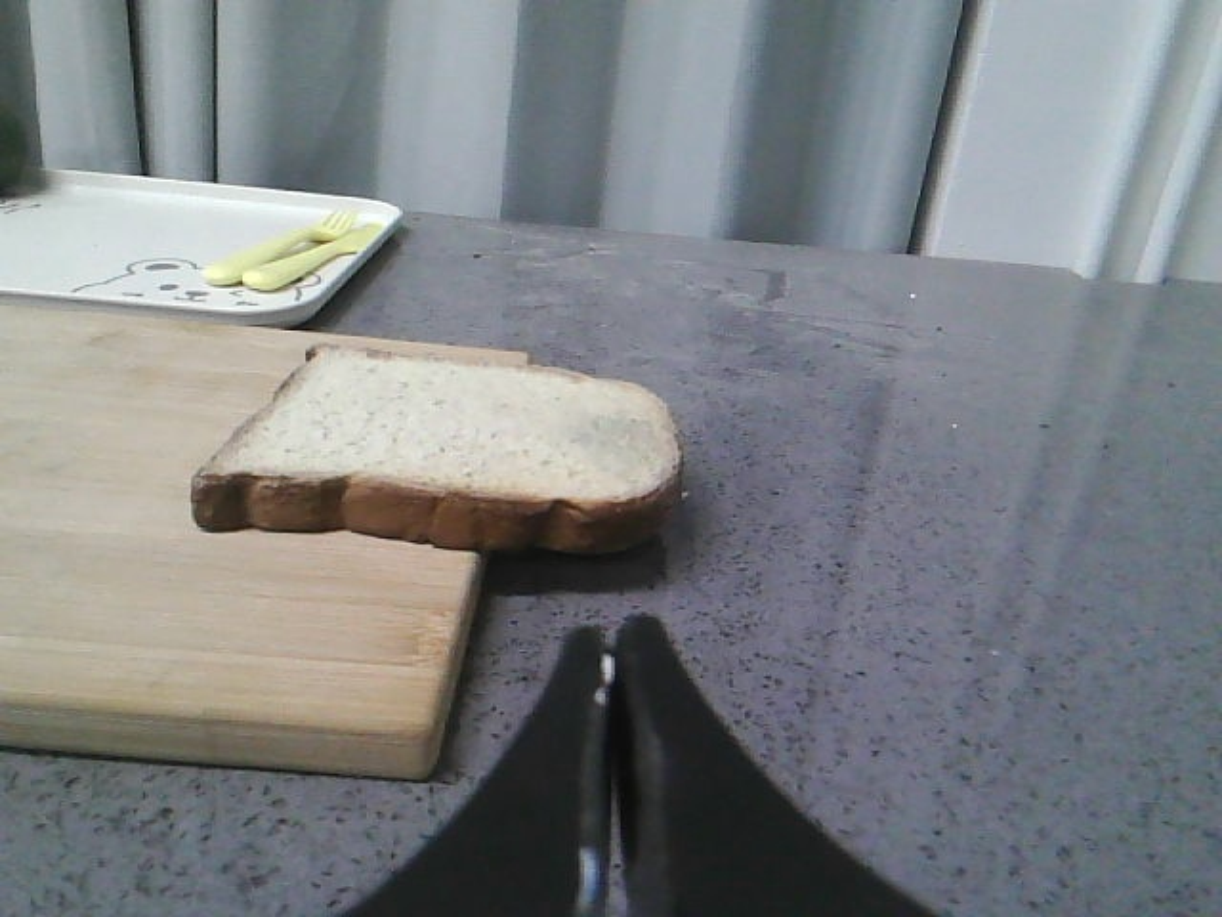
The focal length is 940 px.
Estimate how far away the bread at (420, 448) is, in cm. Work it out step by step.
Real span ≈ 13.6 cm
Opposite edges: (233, 435), (679, 468)
Apparent span = √((679 − 233)² + (468 − 435)²) = 447 px
Distance = focal length × real span ÷ apparent span = 940 × 13.6 ÷ 447 = 28.6 cm
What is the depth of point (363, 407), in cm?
31.3
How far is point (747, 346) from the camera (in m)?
0.511
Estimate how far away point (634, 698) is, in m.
0.092
